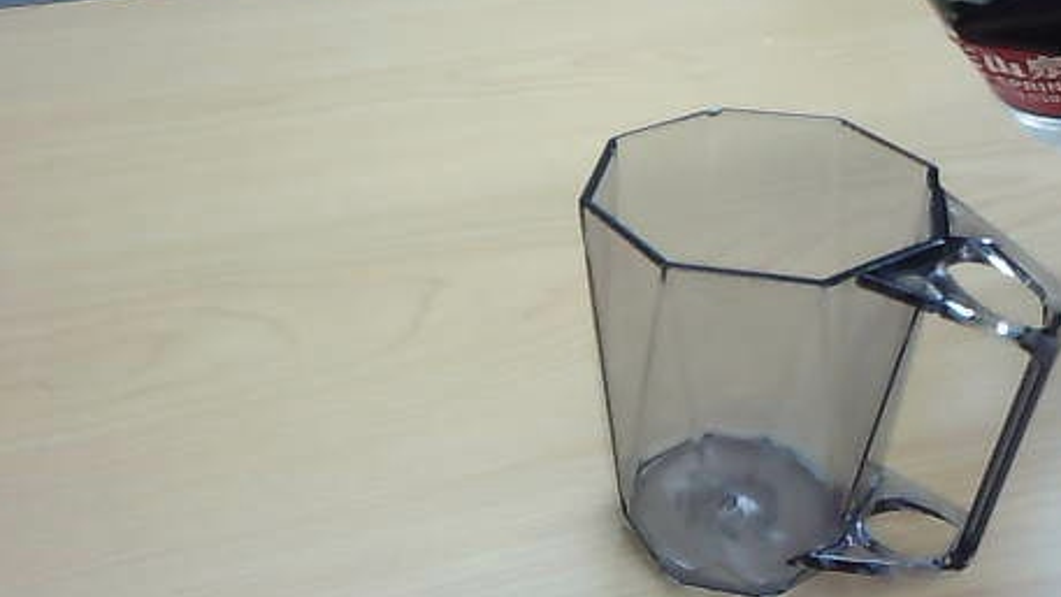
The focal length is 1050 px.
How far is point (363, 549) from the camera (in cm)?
28.2
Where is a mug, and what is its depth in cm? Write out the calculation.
Position in the image: (771, 252)
Edges: (802, 113), (866, 571)
Apparent span = sqrt((866 - 802)^2 + (571 - 113)^2) = 462 px
True span ≈ 11.4 cm
Depth = focal length * true span / apparent span = 1050 * 11.4 / 462 = 25.9 cm
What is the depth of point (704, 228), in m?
0.270
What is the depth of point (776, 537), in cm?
25.6
